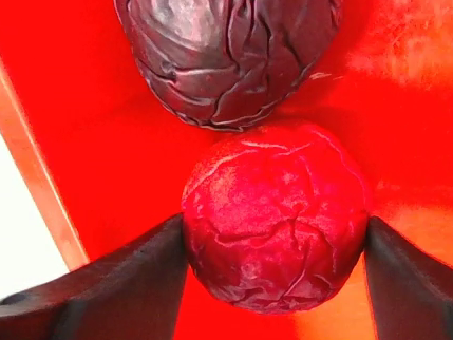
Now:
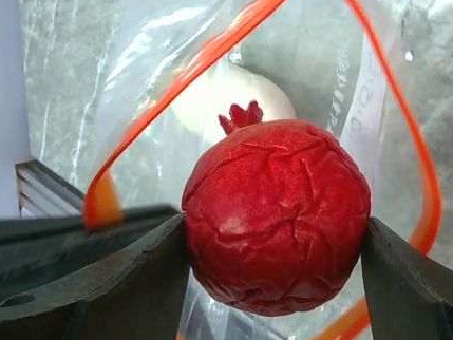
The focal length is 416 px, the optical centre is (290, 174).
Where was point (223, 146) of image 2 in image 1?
moved
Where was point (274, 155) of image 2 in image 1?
moved
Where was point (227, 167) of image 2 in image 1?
moved
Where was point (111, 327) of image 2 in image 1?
on the gripper
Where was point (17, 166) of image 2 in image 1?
out of view
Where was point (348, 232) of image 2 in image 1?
moved
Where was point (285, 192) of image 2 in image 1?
moved
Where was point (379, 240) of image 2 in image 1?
on the gripper
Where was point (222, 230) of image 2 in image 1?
moved
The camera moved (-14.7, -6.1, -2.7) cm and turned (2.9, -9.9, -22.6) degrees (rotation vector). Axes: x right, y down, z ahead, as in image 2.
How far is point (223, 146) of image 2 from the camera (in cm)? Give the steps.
Match in image 1: it moved, so can't triangulate
Estimated depth: about 13.0 cm
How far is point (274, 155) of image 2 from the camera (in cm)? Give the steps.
Match in image 1: it moved, so can't triangulate
Estimated depth: about 12.2 cm
